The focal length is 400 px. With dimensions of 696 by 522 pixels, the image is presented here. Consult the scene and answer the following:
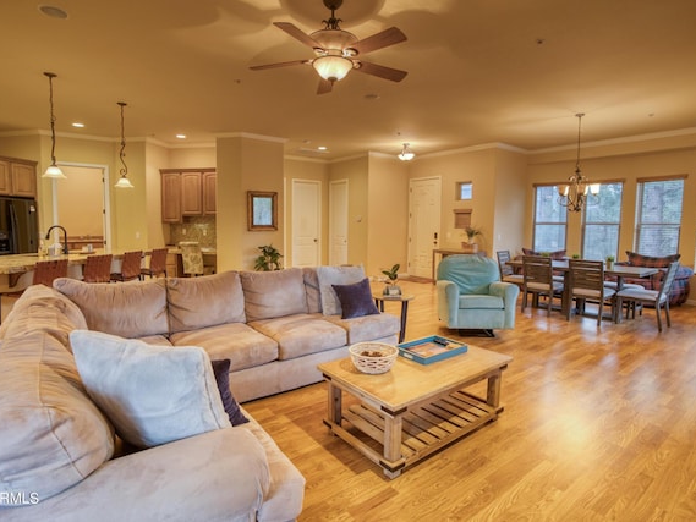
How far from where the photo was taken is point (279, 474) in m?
1.47

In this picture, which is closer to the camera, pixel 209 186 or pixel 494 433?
pixel 494 433

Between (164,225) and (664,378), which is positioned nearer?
(664,378)

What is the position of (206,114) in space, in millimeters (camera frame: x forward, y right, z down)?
(5684, -2016, -2083)

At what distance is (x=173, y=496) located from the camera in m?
1.08

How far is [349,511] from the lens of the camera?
1.96 m

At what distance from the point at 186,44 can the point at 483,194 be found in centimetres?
612

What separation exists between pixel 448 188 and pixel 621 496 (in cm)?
717

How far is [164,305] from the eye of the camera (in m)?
3.17

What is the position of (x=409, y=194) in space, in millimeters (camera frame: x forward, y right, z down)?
(9557, 1439, -1563)

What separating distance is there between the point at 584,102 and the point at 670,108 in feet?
4.28

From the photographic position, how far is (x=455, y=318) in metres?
4.71

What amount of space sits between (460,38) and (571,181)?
14.4 feet

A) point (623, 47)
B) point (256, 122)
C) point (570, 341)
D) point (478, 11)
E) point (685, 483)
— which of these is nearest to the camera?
point (685, 483)

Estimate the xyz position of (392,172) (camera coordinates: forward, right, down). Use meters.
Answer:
(9.25, 1.00, -2.02)

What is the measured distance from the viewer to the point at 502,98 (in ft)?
16.2

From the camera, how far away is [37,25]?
3.13 metres

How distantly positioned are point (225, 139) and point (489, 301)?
5.08 meters

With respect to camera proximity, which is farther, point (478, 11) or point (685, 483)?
point (478, 11)

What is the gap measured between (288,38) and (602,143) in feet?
21.2

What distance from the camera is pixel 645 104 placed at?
204 inches

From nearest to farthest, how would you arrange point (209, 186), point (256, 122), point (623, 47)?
point (623, 47), point (256, 122), point (209, 186)

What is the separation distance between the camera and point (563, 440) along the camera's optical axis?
2.60 metres
